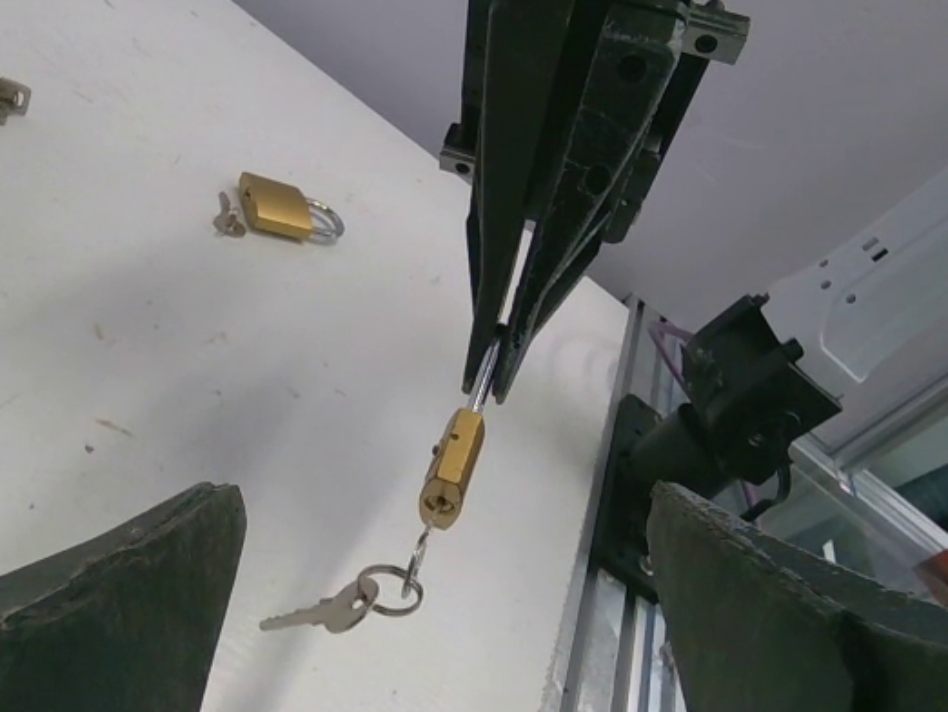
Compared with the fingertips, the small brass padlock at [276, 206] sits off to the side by 11.0 cm to the left.
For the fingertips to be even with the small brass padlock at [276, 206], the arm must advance 31.3 cm.
